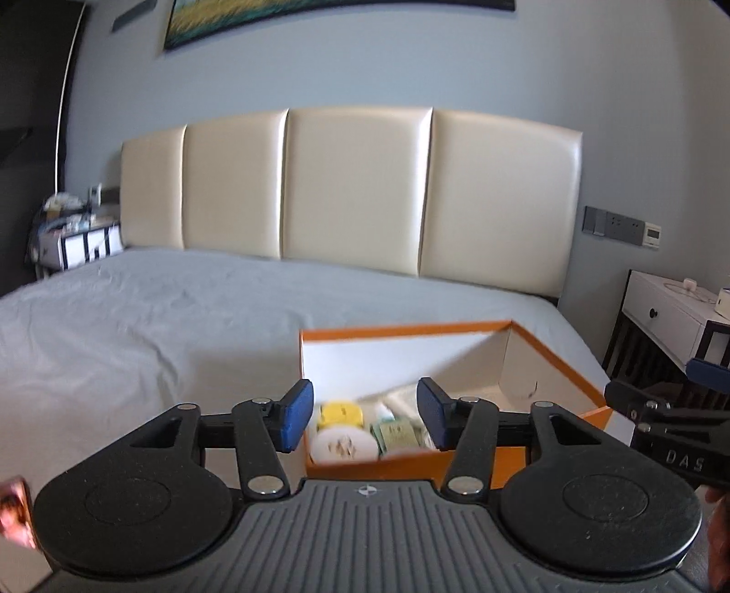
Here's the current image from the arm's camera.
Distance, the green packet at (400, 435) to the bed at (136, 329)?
0.570 m.
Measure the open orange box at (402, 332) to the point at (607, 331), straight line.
0.970 m.
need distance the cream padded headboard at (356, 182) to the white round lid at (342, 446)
0.817 m.
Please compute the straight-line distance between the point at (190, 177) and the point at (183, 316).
0.722 m.
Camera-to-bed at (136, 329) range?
0.581 m.
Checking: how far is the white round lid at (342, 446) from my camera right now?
0.322 m.
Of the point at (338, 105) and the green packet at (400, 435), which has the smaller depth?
The green packet at (400, 435).
